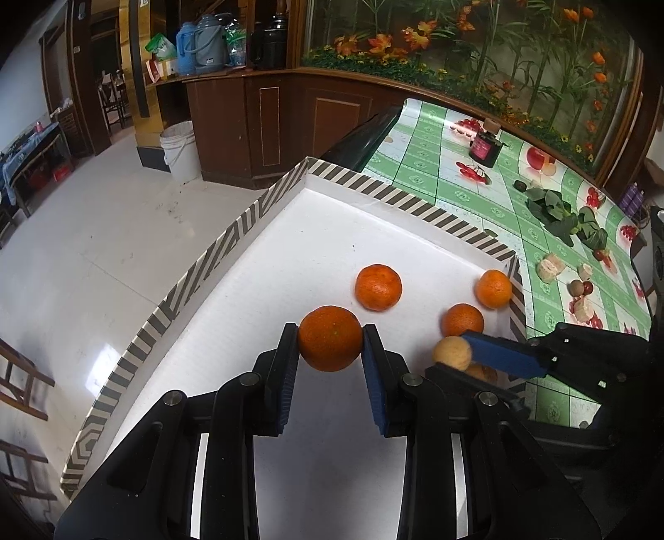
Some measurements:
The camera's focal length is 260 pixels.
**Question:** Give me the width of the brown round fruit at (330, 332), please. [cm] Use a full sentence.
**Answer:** Measured across, the brown round fruit at (330, 332) comes to 2.8 centimetres.

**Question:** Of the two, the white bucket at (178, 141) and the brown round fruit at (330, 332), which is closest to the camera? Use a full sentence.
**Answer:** Of the white bucket at (178, 141) and the brown round fruit at (330, 332), the lower depth value goes to the brown round fruit.

